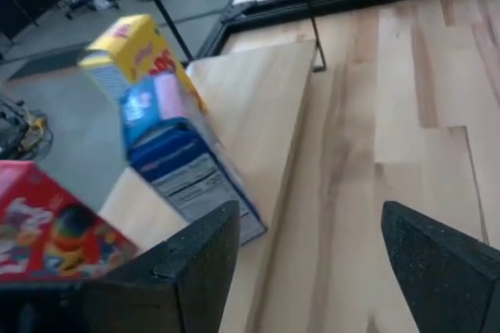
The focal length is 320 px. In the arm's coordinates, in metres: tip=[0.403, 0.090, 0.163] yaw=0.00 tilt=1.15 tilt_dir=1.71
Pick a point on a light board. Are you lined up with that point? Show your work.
Light board: at (271, 107)
Going straight down, the gripper lands: below the image
Gap right in the image: about -0.058 m
Gap up in the image: about 0.226 m
Image right, in the arm's axes = (cos(yaw), sin(yaw)) = (cos(0.00), sin(0.00)) = (1.000, 0.000)
Image up, in the arm's axes = (-sin(yaw), cos(yaw)) = (0.000, 1.000)
Move = gap right * image right + gap up * image up = -0.058 * (1.000, 0.000) + 0.226 * (0.000, 1.000) = (-0.058, 0.226) m
Target = tip + move = (0.403, 0.090) + (-0.058, 0.226) = (0.345, 0.316) m
Distance to move = sqrt((-0.058)^2 + 0.226^2) = 0.233 m
Lined up (within 0.02 m)? 0.233 >= 0.02, so no
